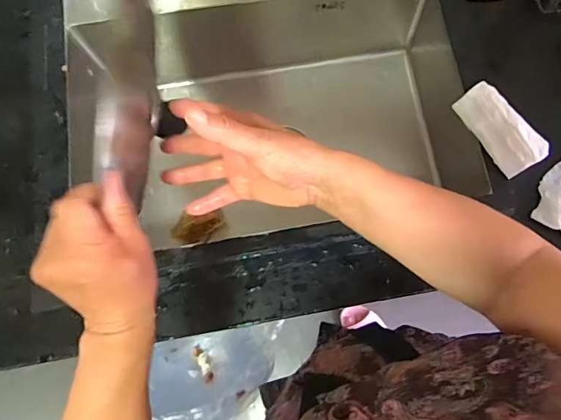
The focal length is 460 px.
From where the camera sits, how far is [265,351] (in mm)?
608

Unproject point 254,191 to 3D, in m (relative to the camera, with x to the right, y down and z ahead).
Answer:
(-0.021, -0.016, 0.390)

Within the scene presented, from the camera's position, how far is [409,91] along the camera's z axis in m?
0.794

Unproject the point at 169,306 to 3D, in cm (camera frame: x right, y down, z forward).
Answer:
(-13.1, 11.5, 57.1)

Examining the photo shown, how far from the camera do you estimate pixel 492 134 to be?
0.567 metres

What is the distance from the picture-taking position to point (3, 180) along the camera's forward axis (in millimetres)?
640

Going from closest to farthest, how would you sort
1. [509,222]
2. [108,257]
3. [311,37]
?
[108,257] < [509,222] < [311,37]

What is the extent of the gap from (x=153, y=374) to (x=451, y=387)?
0.489 metres

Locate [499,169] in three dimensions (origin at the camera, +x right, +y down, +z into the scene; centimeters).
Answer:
(29.4, -5.4, 58.0)

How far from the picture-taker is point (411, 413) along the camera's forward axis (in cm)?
27.3

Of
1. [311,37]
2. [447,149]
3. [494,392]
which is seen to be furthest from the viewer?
[311,37]

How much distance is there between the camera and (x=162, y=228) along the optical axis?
73.7 cm

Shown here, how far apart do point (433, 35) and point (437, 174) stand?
225 mm

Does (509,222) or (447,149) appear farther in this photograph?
(447,149)

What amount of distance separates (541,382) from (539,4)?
591mm

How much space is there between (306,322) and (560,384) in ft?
3.173

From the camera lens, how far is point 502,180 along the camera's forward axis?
58.1cm

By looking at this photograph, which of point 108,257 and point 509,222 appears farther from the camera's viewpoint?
point 509,222

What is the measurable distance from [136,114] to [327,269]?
31.6 centimetres

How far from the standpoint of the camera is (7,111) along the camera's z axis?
0.661 metres

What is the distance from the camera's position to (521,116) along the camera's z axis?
56.5 centimetres

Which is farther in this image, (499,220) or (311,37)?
(311,37)

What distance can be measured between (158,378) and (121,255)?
0.397m
